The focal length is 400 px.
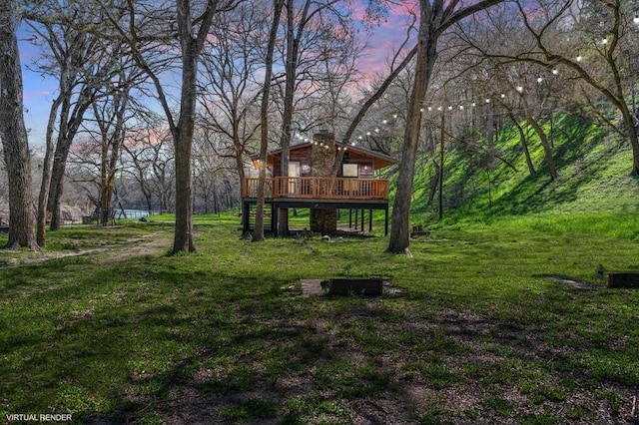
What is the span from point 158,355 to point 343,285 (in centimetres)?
334

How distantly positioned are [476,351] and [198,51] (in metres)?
10.9

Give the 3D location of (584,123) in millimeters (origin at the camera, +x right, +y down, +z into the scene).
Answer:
(19696, -6639, 29953)

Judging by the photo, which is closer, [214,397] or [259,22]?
[214,397]

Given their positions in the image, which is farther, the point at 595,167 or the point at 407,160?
the point at 595,167

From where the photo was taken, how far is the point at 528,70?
25547 mm

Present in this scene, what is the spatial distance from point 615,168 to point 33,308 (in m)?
26.7

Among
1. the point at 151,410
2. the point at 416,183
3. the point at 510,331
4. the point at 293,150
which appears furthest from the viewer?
the point at 416,183

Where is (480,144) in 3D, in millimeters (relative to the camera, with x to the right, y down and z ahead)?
(15837, -6717, 39594)

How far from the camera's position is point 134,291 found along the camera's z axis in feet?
23.1

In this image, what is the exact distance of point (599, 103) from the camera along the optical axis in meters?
31.4

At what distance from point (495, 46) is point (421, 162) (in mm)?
22770

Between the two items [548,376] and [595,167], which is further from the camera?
[595,167]

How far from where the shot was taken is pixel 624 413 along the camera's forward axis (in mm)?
3148

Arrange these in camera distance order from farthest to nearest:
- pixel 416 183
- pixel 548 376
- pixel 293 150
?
pixel 416 183 → pixel 293 150 → pixel 548 376

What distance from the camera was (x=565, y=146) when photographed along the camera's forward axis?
95.1 ft

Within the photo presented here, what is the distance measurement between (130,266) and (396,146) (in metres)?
42.2

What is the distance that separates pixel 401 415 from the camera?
3.14 m

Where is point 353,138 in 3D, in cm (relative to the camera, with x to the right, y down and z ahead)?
(437, -943, 5112)

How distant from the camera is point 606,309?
5.91m

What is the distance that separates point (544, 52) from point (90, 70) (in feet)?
56.5

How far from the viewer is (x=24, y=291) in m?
6.95

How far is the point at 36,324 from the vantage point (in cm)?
510
